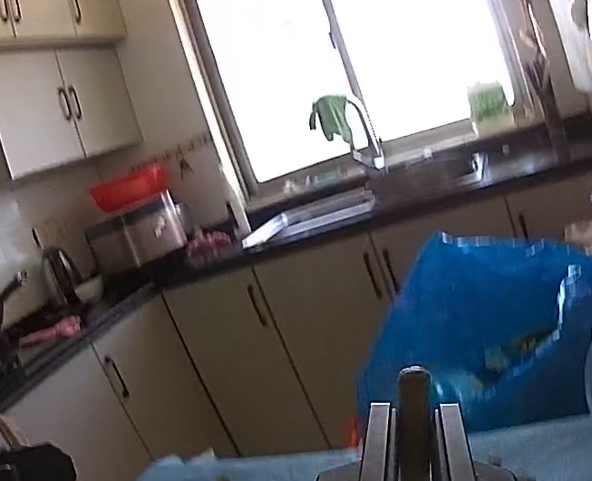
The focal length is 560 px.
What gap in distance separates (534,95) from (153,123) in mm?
1480

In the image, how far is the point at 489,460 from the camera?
461 mm

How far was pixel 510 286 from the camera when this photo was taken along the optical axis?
72.5cm

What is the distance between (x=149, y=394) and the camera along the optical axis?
1.582 m

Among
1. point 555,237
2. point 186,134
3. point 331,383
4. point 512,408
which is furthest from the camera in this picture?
point 186,134

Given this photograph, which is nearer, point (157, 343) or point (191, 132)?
point (157, 343)

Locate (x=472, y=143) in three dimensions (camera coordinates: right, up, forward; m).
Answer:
(0.585, 0.333, 1.788)

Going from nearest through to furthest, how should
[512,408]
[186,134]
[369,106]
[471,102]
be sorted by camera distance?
1. [512,408]
2. [471,102]
3. [369,106]
4. [186,134]

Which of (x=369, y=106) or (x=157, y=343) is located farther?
(x=369, y=106)

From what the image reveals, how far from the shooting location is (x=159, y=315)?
1729 mm

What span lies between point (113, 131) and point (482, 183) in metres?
1.458

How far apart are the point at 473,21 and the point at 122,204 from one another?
145.3 cm

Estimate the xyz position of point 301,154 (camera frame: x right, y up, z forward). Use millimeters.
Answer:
(17, 339, 2192)

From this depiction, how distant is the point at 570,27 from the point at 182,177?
1.555 m

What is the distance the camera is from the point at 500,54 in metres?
1.778

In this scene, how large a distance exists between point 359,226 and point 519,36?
866 mm

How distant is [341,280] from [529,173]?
0.585 meters

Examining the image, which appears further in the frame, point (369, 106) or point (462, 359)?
point (369, 106)

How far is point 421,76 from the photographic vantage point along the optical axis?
1927 millimetres

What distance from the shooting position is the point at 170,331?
1761 millimetres

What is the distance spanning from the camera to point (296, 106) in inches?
84.31

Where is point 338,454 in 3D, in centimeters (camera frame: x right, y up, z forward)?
(4.1, -23.1, 57.2)

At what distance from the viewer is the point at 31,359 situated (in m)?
1.325
